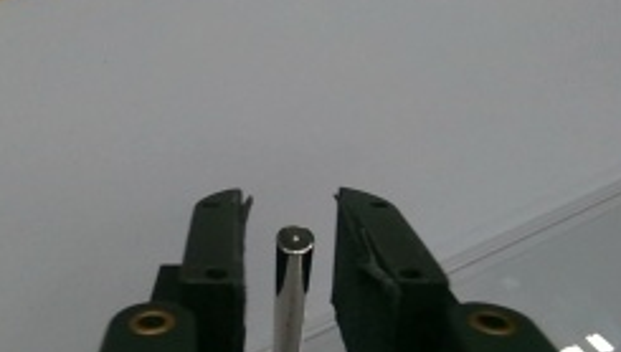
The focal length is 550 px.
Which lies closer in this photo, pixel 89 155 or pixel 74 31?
pixel 89 155

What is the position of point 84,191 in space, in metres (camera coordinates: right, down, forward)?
(-0.079, 0.005, 0.184)

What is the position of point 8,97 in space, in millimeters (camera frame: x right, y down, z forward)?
(-126, -33, 218)

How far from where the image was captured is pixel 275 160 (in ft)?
0.656

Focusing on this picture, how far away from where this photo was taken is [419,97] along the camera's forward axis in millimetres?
230

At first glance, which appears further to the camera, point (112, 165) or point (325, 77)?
point (325, 77)

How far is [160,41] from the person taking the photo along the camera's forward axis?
25.1 cm

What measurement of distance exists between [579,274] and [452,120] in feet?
0.244

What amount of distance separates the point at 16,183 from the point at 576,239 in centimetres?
18.7

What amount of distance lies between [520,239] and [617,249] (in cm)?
2.8

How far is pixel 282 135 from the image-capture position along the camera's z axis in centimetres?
21.0

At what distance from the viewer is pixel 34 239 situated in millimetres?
167

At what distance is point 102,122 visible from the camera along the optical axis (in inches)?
8.23

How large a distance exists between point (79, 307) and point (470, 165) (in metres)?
0.139

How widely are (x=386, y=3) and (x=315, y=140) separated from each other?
0.357 feet

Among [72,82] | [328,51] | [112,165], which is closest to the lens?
[112,165]

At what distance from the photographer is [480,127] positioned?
219 millimetres

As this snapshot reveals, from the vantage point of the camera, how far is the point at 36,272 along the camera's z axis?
6.25 inches

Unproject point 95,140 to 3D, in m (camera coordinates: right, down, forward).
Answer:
(-0.082, -0.014, 0.202)

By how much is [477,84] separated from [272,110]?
0.085 m

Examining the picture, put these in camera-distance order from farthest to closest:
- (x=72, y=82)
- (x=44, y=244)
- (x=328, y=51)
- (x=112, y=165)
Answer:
(x=328, y=51) → (x=72, y=82) → (x=112, y=165) → (x=44, y=244)

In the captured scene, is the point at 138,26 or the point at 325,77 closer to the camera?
the point at 325,77

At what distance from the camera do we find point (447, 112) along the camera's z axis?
22.4 cm
